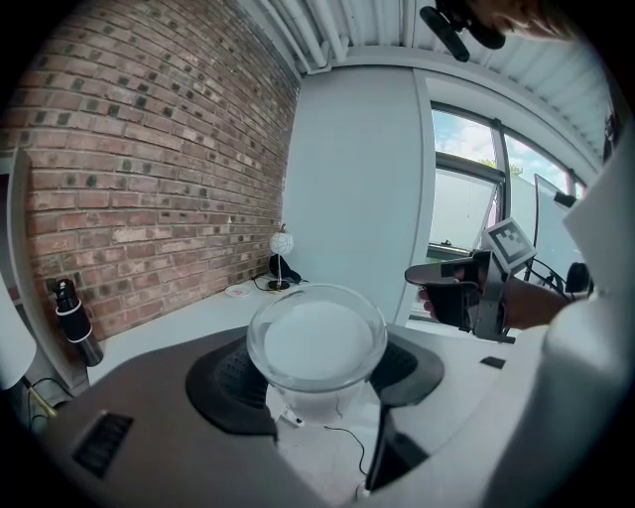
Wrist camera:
Find the depth of the point at (x=313, y=281). Answer in centimeters.
In camera coordinates, the point at (x=313, y=281) has a depth of 120.6 cm.
What distance separates the plain white wall at (x=357, y=179) from the camera in centimeters?
The distance from the camera to the plain white wall at (x=357, y=179) comes out to 101.8 cm.
Which lies at a shorter distance from the camera: the point at (x=378, y=148) or the point at (x=198, y=302)?
Of the point at (x=378, y=148) and the point at (x=198, y=302), the shallower in depth is the point at (x=198, y=302).
